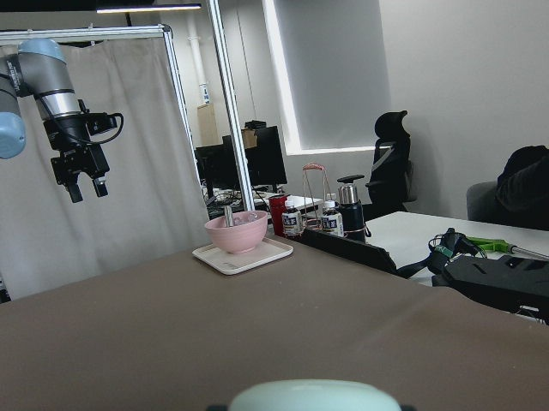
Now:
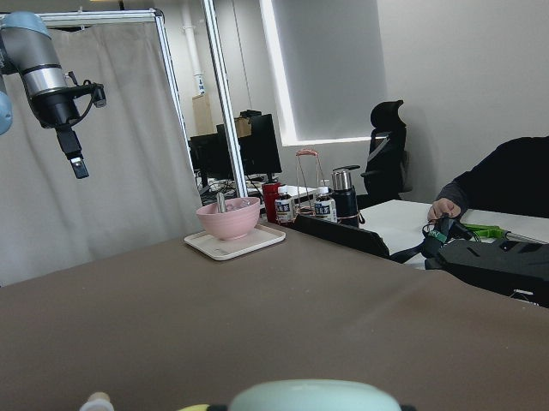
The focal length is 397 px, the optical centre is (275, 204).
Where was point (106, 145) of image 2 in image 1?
[115, 158]
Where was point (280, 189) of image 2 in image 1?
[286, 203]
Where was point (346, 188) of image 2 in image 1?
[353, 202]
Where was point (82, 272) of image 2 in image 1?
[93, 286]
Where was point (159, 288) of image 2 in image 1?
[169, 303]
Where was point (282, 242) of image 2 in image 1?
[290, 256]
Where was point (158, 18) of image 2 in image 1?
[166, 33]
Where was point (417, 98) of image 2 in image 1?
[421, 108]
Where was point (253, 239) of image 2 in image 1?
[260, 252]
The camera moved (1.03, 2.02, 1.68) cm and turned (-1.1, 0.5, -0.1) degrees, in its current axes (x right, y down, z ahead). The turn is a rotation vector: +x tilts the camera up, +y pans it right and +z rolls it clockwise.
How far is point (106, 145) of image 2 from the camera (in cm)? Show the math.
Same point in image 1: (115, 158)
Lens distortion: small
Without the rotation = (115, 158) rotated by (1.1, -0.5, 0.1) degrees = (111, 150)
Disparity in x = 111 − 106 = 5 px, too small to triangulate
Estimated depth ≈ 175.8 cm
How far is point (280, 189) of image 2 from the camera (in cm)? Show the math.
Same point in image 1: (286, 203)
Lens distortion: small
Without the rotation = (286, 203) rotated by (1.1, -0.5, 0.1) degrees = (283, 195)
Disparity in y = 195 − 189 = 6 px, too small to triangulate
Estimated depth ≈ 128.8 cm
